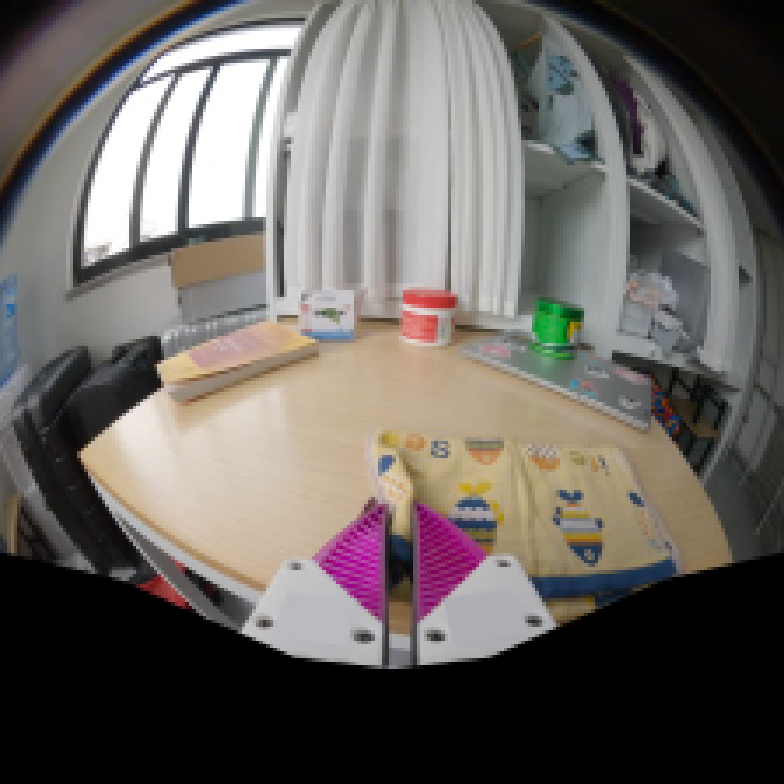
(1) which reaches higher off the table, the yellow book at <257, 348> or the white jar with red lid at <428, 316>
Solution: white jar with red lid
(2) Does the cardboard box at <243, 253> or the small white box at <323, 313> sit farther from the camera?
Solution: cardboard box
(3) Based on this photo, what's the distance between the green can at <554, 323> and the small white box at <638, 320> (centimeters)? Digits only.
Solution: 35.9
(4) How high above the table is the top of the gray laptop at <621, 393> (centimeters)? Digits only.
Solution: 2.0
